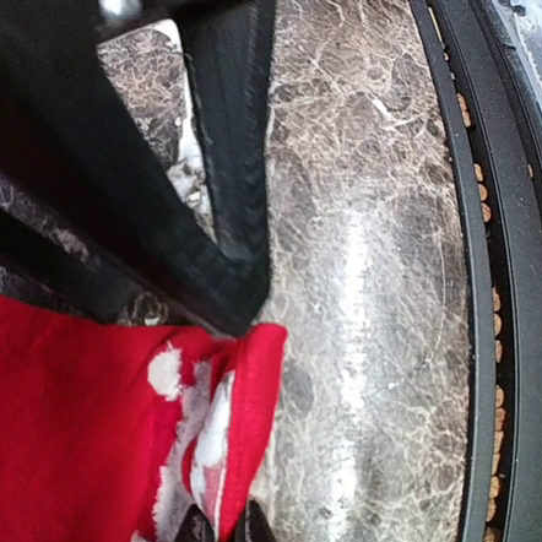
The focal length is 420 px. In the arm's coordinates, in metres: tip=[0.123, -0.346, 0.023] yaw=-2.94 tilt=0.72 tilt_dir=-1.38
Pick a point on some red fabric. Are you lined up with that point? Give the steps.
Red fabric: at (9, 422)
Going straight down, the gripper lands at: (224, 504)
Error right in the image ≈ -0.061 m
Error up in the image ≈ 0.022 m
Image right, in the arm's axes = (cos(yaw), sin(yaw)) = (cos(-2.94), sin(-2.94)) = (-0.980, -0.200)
Image up, in the arm's axes = (-sin(yaw), cos(yaw)) = (0.200, -0.980)
Move = error right · image right + error up · image up = -0.061 · (-0.980, -0.200) + 0.022 · (0.200, -0.980) = (0.064, -0.009) m
Goal = tip + move = (0.123, -0.346) + (0.064, -0.009) = (0.187, -0.355) m
Distance to move = √(0.064² + (-0.009)²) = 0.065 m
Lined up (within 0.02 m)? 0.065 ≥ 0.02, so no
